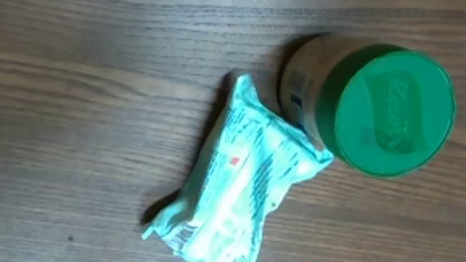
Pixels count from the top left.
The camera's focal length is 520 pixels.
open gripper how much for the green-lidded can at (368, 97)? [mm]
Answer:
roughly 60 mm
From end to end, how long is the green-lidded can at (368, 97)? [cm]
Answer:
roughly 9.5 cm
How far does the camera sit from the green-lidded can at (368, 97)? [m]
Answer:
roughly 0.254 m
